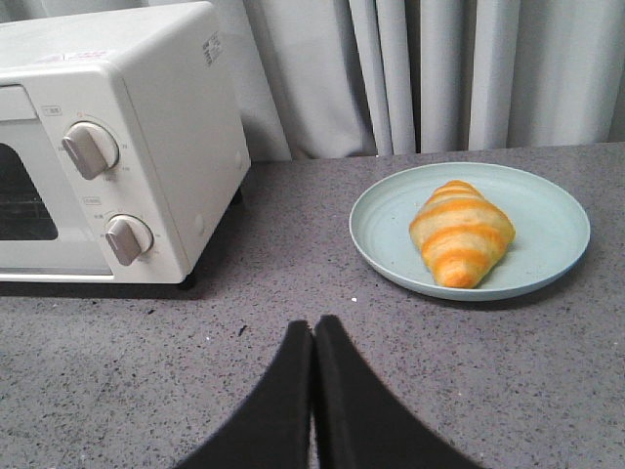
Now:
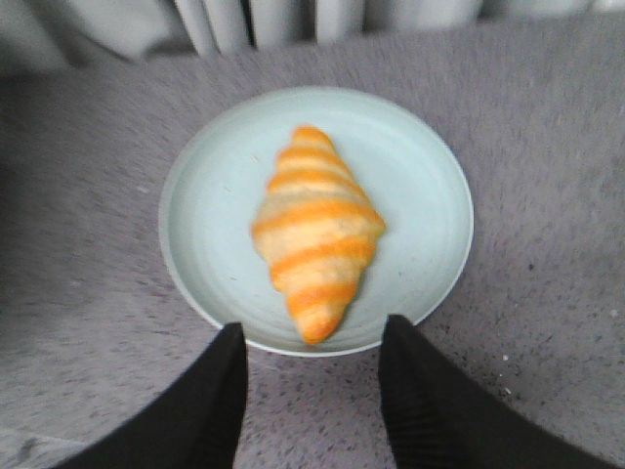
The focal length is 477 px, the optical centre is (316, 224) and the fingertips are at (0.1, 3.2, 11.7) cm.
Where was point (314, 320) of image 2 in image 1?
[453, 273]
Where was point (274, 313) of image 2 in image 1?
[422, 280]
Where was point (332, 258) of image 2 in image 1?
[470, 234]
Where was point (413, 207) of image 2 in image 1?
[541, 234]
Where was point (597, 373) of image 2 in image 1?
out of view
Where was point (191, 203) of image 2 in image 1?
[367, 221]
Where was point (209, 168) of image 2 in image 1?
[382, 204]
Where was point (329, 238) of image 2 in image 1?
[468, 222]
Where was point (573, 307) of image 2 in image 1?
out of view
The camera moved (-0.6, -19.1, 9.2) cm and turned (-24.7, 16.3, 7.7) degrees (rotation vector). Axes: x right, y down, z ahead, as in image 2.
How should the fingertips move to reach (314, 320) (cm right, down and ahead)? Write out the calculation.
In image 1: (453, 273)
Lens distortion: small
Without the rotation = (453, 273) rotated by (24.7, -16.3, -7.7) degrees = (307, 52)
Disparity in y = 52 - 320 = -268 px
Pixels from centre = 52 - 224 = -172 px
Depth = (focal length * move down - pixels from centre * move ahead) / disparity = (477 * (-19.1) - (-172) * 9.2) / (-268) = (-9110.7 - (-1582.4)) / (-268) = -7528.3 / (-268) = 28.1 cm
Right of the camera = (x - centre x) * depth / focal length = (314 - 316) * 28.1 / 477 = -0.1 cm
Down from the camera = (y - centre y) * depth / focal length = (320 - 224) * 28.1 / 477 = 5.7 cm
From the fingertips = (right, down, depth) - fingertips = (-0.1, 5.7, 28.1) - (0.1, 3.2, 11.7) = (-0.2, 2.5, 16.4) cm
Would the fingertips close on that exact spot? no
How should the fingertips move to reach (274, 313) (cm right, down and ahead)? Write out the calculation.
In image 1: (422, 280)
Lens distortion: small
Without the rotation = (422, 280) rotated by (24.7, -16.3, -7.7) degrees = (277, 63)
Disparity in y = 63 - 313 = -250 px
Pixels from centre = 63 - 224 = -161 px
Depth = (focal length * move down - pixels from centre * move ahead) / disparity = (477 * (-19.1) - (-161) * 9.2) / (-250) = (-9110.7 - (-1481.2)) / (-250) = -7629.5 / (-250) = 30.5 cm
Right of the camera = (x - centre x) * depth / focal length = (274 - 316) * 30.5 / 477 = -2.7 cm
Down from the camera = (y - centre y) * depth / focal length = (313 - 224) * 30.5 / 477 = 5.7 cm
From the fingertips = (right, down, depth) - fingertips = (-2.7, 5.7, 30.5) - (0.1, 3.2, 11.7) = (-2.8, 2.5, 18.8) cm
Would the fingertips close on that exact spot? no
